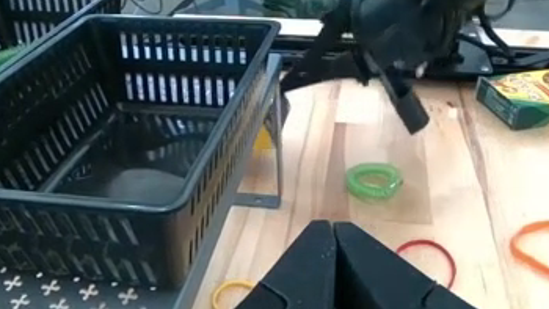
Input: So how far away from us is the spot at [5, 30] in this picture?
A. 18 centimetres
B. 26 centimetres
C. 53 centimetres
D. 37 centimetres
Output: D. 37 centimetres
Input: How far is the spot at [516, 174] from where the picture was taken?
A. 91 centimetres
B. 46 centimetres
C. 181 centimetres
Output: B. 46 centimetres
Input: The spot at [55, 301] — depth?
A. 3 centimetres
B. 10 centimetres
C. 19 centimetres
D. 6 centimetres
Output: C. 19 centimetres
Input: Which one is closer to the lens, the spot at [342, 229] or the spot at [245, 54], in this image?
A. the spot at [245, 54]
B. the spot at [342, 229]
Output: B. the spot at [342, 229]
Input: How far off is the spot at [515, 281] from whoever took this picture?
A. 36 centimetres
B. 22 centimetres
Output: A. 36 centimetres
